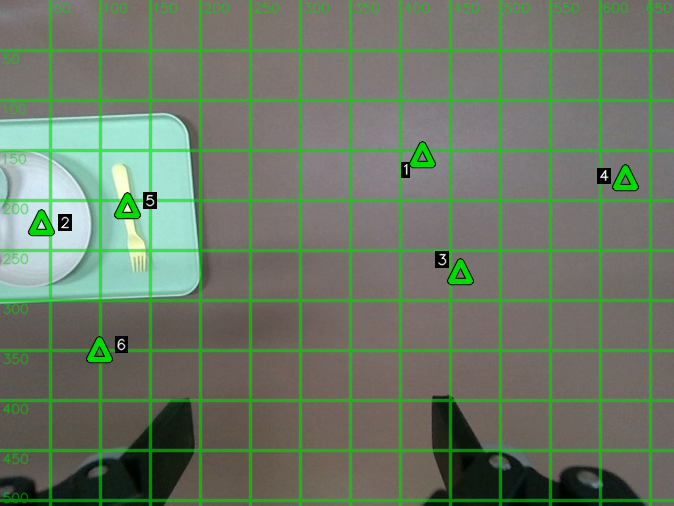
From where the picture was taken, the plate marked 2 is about 59.7 centimetres away.
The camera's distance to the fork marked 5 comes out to 59.4 centimetres.
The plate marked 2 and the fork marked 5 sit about 13.3 centimetres from each other.
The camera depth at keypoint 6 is 63.1 centimetres.
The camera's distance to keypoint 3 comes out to 61.6 centimetres.
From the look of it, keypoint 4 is 59.6 centimetres from the camera.
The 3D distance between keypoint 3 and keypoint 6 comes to 57.2 centimetres.
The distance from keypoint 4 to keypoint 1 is 30.2 centimetres.
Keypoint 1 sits 59.1 centimetres from the camera.
